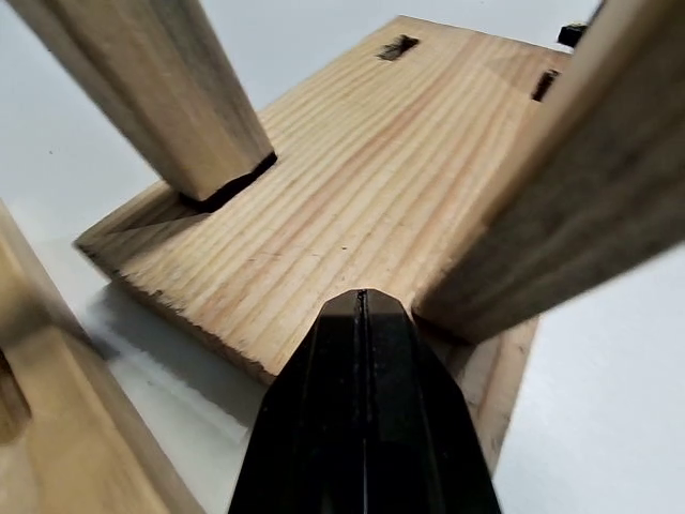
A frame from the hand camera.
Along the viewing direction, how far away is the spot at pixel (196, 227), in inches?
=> ~4.5 in.
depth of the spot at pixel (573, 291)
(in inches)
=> ~2.4 in.
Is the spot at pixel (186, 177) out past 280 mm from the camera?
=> No.
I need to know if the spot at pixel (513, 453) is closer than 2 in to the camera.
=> No.
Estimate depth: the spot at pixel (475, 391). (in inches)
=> ~3.4 in.
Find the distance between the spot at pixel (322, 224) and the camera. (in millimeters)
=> ~115 mm.
